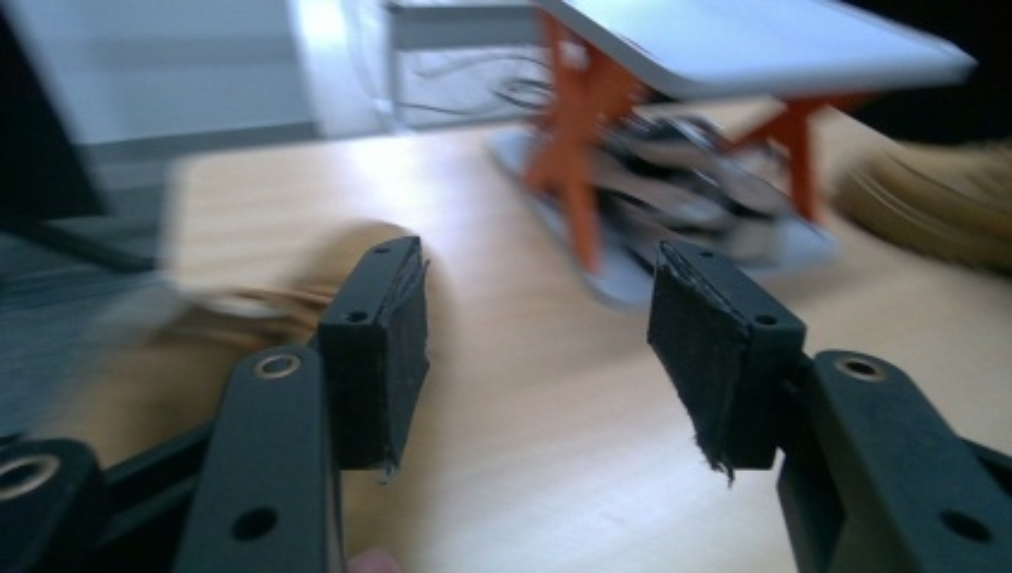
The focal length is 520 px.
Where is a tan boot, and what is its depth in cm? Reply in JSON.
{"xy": [924, 194], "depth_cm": 44.9}
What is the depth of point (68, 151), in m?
1.044
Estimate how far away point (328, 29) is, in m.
2.092
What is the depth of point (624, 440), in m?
0.301
